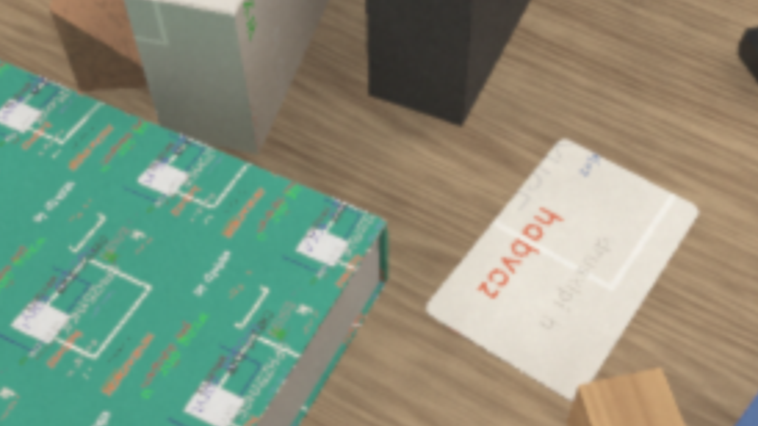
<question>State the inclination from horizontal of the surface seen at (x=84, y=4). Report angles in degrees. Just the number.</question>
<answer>50</answer>
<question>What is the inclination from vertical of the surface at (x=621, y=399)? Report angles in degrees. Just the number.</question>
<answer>90</answer>
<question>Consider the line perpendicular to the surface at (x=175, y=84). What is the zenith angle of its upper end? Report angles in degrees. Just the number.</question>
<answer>90</answer>
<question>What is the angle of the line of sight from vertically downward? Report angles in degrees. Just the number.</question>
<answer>36</answer>
